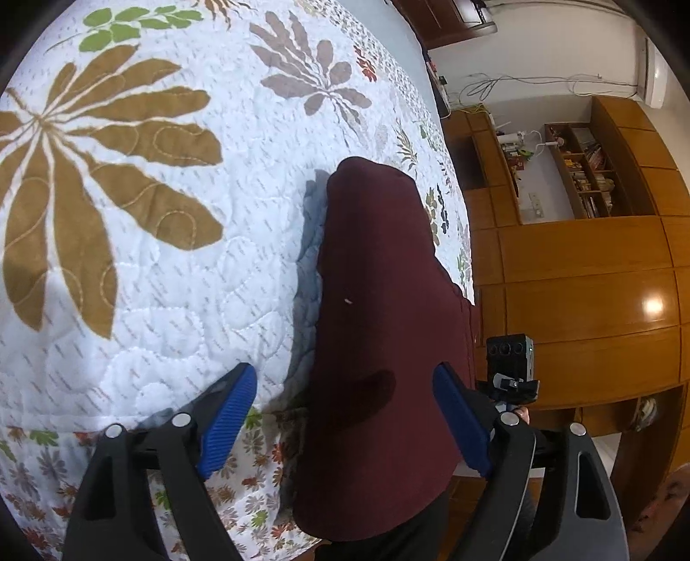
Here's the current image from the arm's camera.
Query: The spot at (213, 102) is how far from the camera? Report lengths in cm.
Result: 9.6 centimeters
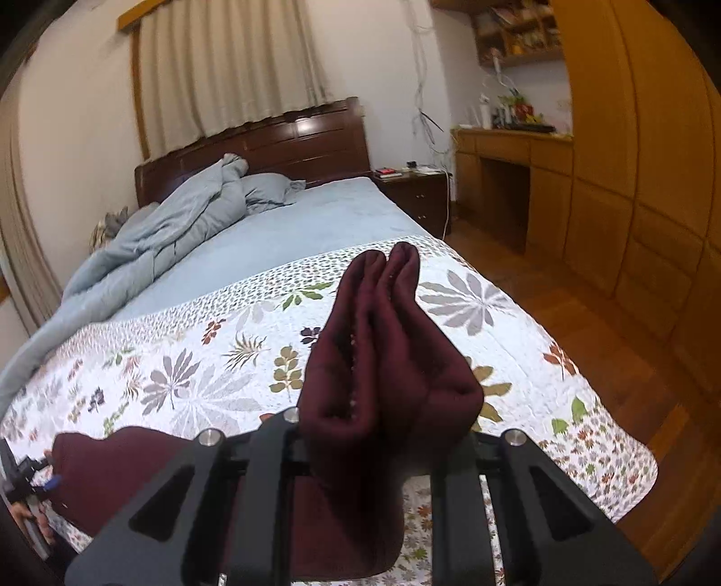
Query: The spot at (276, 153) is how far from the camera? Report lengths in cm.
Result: 160.0 centimeters
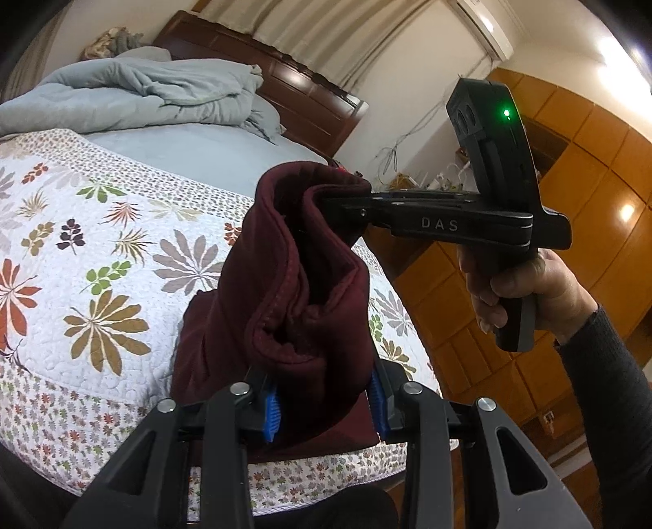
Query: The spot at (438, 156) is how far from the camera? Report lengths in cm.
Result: 217.7 centimeters
